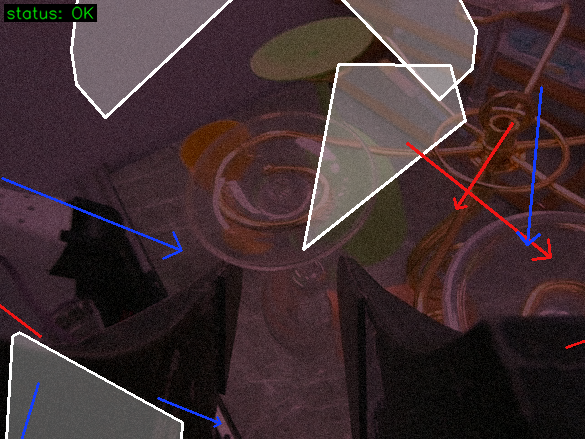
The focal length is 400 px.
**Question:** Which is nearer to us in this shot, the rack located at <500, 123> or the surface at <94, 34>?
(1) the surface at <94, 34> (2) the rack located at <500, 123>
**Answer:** 2

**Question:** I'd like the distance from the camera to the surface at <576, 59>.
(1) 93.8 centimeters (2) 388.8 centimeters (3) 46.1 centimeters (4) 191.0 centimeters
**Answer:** 3

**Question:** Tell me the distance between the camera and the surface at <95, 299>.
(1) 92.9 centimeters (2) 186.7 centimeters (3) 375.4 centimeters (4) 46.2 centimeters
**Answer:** 4

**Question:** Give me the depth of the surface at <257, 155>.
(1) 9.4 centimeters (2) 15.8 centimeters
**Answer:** 2

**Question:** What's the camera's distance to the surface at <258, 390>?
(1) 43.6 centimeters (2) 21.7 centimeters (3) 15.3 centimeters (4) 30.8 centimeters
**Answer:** 1

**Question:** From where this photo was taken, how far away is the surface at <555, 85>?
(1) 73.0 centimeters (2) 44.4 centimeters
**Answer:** 2

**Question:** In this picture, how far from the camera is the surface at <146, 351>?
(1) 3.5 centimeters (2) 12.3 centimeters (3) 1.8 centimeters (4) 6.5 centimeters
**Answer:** 4

